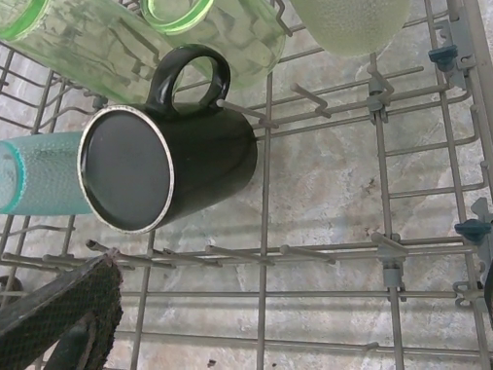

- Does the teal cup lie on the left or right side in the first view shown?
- Left
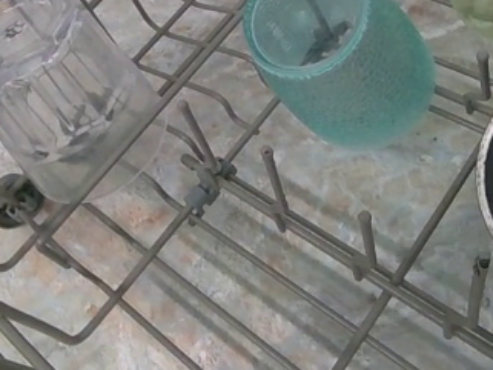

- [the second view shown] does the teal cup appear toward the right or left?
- Right
